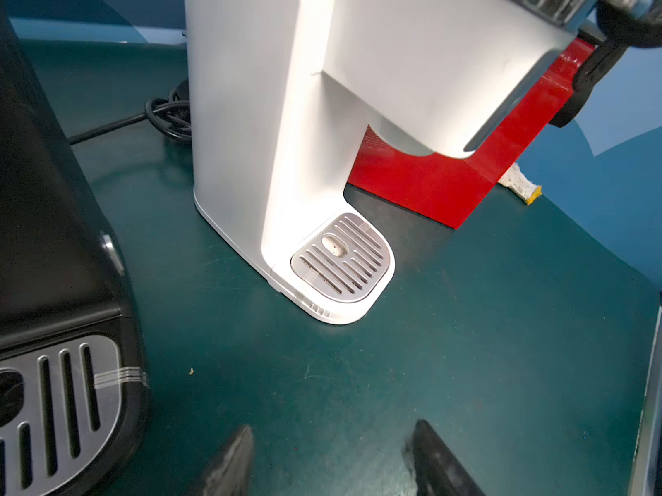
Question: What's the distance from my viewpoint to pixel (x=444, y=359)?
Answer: 0.243 m

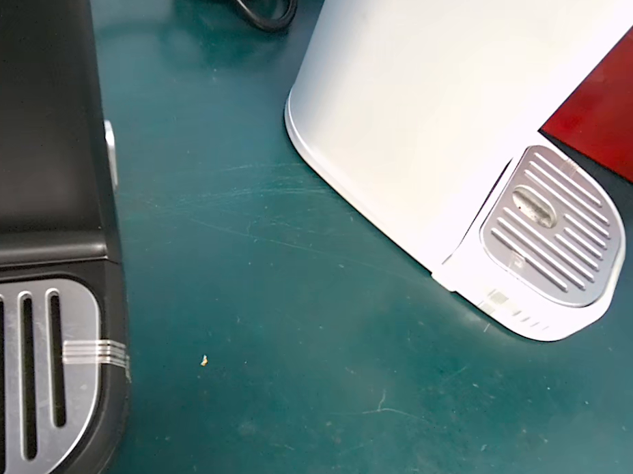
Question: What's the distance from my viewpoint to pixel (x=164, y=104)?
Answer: 0.230 m

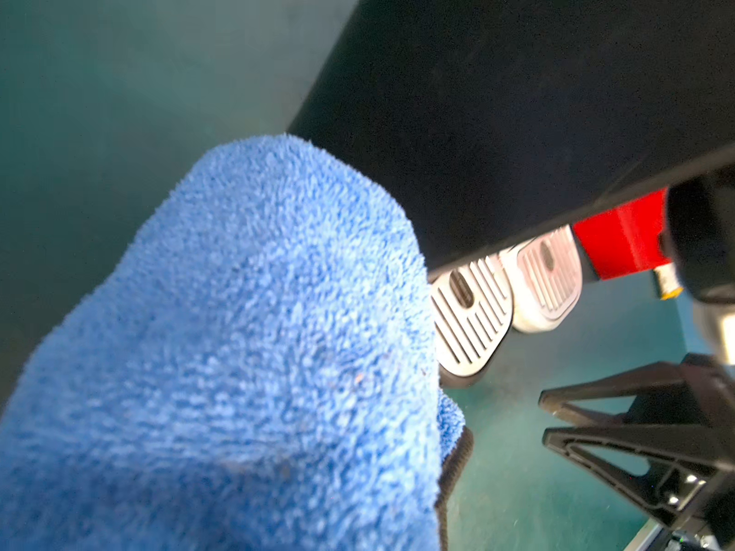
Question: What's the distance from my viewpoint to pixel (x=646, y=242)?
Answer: 0.331 m

